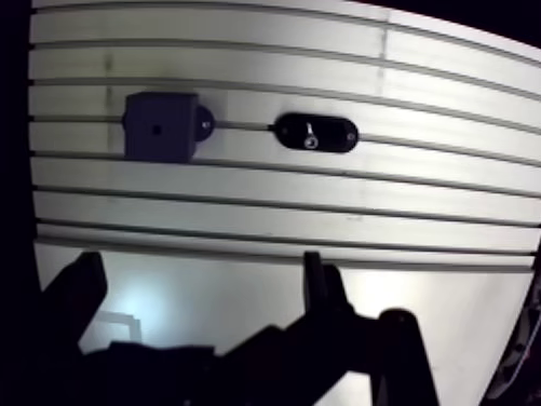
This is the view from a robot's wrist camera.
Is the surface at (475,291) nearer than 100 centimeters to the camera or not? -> yep
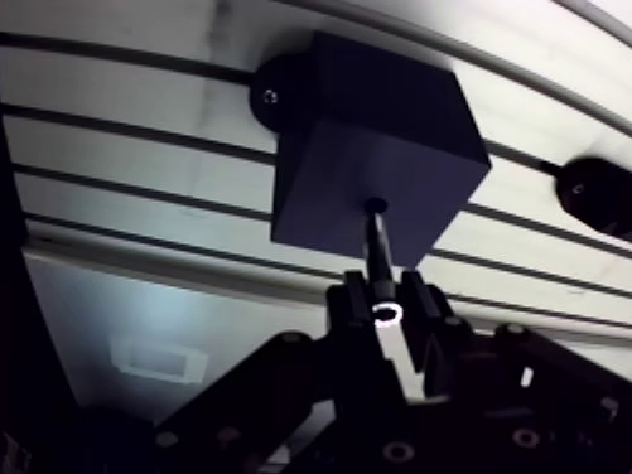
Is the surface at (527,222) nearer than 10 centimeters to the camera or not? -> nope
